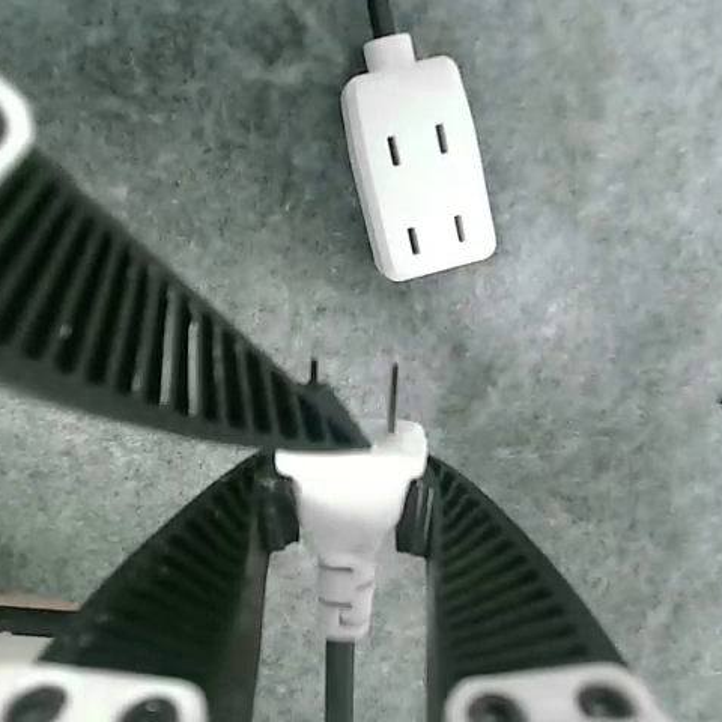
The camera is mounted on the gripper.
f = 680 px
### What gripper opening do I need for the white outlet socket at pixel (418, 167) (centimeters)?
About 3.1 cm.

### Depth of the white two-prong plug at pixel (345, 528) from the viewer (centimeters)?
About 11.3 cm.

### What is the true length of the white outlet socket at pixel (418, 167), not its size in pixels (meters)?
About 0.056 m.

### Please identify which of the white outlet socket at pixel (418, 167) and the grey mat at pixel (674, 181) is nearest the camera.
The white outlet socket.

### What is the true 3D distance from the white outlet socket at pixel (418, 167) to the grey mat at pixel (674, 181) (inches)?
About 3.1 in.

